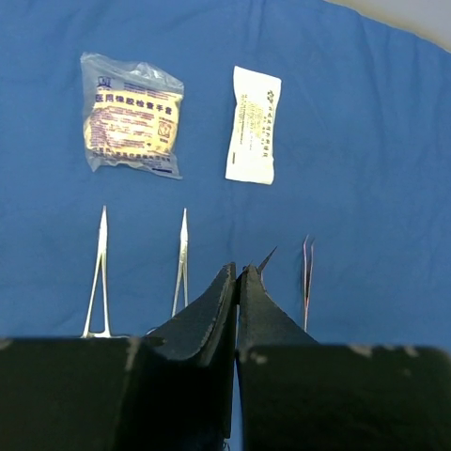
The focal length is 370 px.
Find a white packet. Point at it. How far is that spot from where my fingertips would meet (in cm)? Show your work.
Where the fingertips would meet: at (243, 272), depth ≈ 14.9 cm
White packet: at (253, 124), depth ≈ 41.7 cm
Forward = object depth − fingertip depth = 41.7 − 14.9 = 26.8 cm
Right of the fingertips ≈ 0.2 cm
Down from the fingertips ≈ -13.6 cm
Total distance = √(forward² + right² + down²) = √(26.8² + 0.2² + (-13.6)²) = 30.1 cm
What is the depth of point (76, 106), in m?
0.351
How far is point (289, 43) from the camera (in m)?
0.438
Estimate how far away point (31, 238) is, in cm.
33.9
